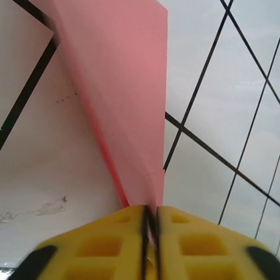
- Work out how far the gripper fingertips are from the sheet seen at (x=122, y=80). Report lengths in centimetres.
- 7.4 cm
